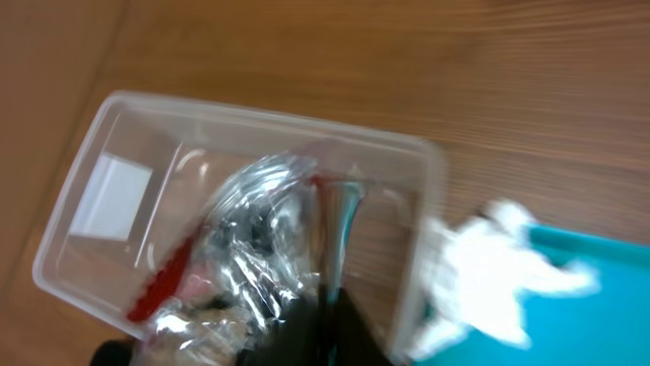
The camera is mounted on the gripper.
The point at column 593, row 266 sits 25.0 cm from the camera.
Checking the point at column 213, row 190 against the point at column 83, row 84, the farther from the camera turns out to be the point at column 83, row 84.
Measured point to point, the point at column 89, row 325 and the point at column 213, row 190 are 21.3 cm apart.
